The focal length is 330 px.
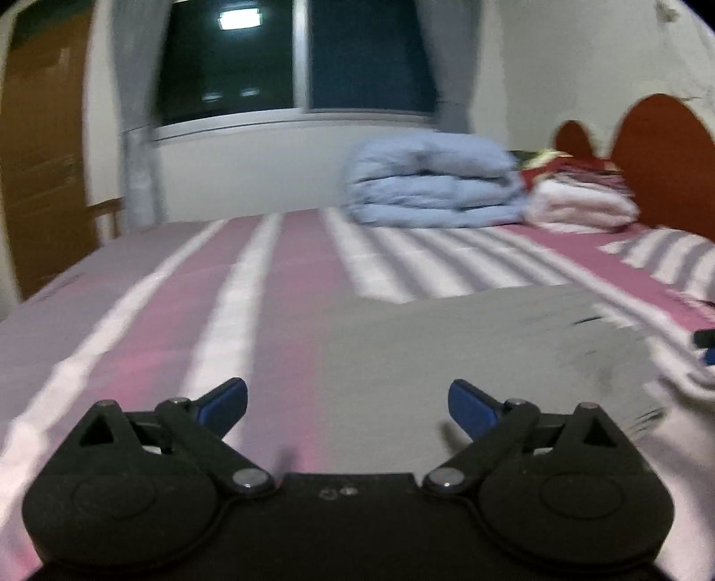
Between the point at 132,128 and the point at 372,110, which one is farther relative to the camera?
the point at 372,110

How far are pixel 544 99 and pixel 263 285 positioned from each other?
66.73 inches

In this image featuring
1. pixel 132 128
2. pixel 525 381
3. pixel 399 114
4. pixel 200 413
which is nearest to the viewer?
pixel 200 413

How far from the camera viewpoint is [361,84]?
144.9 cm

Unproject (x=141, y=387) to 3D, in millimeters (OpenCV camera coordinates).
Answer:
(-188, 74, 251)

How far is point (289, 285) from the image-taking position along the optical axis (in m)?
0.455

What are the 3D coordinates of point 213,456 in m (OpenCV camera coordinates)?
(-0.031, 0.034, 0.065)

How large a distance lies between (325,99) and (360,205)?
3.359 feet

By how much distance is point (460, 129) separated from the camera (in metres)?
1.497

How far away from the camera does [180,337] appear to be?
0.334 meters

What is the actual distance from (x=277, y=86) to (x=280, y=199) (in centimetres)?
60.5

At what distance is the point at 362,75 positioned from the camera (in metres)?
1.431

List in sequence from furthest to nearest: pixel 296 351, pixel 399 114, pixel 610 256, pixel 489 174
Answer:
pixel 399 114, pixel 489 174, pixel 610 256, pixel 296 351

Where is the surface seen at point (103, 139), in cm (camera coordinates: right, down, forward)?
(-121.5, -82.2, 115.3)

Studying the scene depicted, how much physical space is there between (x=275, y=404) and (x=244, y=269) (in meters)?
0.343

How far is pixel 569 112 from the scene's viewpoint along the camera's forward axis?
43.13 inches

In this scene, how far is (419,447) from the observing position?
195 millimetres

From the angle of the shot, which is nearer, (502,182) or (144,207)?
(502,182)

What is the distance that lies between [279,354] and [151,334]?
6.87 inches

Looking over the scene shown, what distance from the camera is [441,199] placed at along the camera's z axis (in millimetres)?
815

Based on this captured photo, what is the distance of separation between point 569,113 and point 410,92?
33.32 inches

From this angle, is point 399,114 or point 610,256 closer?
point 610,256

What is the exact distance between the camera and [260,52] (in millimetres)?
1279
